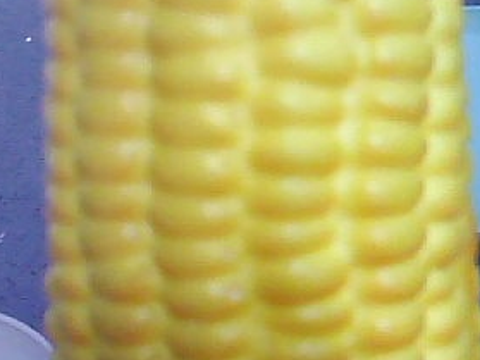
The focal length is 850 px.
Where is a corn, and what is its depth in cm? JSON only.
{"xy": [267, 317], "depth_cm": 7.5}
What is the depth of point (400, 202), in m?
0.077
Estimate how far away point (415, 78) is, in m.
0.077
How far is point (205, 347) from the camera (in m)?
0.076
